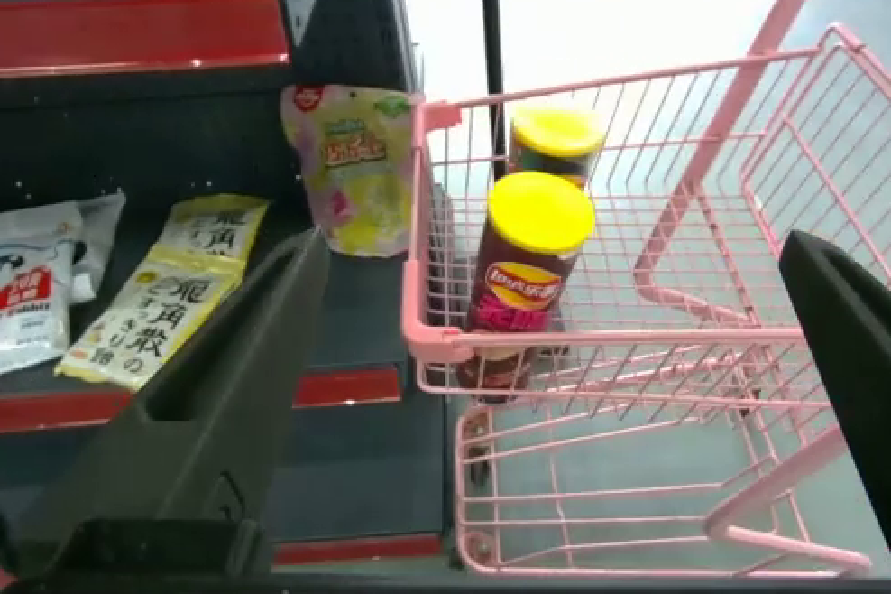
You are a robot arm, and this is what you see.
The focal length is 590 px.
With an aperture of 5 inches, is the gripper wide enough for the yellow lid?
yes
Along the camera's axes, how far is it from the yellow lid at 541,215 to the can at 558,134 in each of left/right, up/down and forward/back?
0.6 inches to the right, 2.6 inches up, 2.5 inches forward
